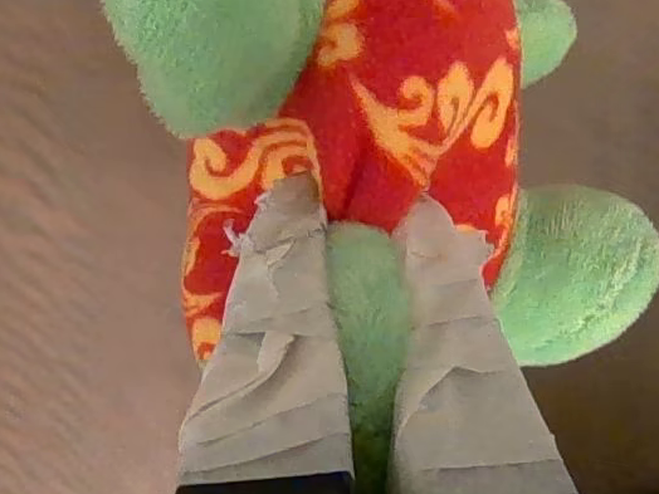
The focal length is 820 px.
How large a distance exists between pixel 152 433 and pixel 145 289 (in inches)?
4.65

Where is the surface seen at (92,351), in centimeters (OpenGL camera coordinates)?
(-18.6, -8.1, -62.9)

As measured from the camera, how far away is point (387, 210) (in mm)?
138

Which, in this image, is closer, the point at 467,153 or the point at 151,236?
the point at 467,153

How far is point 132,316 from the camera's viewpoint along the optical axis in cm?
62.8

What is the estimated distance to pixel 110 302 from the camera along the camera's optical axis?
624 millimetres

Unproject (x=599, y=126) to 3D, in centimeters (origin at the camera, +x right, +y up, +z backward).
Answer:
(20.9, 9.5, -65.7)

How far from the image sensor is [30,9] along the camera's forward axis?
0.59 m

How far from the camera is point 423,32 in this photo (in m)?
0.14

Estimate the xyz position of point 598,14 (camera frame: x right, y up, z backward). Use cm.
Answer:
(20.4, 17.9, -64.3)

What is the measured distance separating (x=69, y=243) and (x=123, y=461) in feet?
0.60

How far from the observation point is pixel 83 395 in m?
0.64

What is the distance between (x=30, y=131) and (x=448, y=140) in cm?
52.0

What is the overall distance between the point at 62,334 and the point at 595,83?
458 millimetres

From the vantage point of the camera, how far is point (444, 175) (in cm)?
14.4

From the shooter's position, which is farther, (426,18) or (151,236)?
(151,236)

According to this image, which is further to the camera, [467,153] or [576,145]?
[576,145]

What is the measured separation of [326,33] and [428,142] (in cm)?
2.6

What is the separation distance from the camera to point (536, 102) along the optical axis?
0.65 m

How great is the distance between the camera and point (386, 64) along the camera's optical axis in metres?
0.14

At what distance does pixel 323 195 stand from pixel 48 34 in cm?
51.7
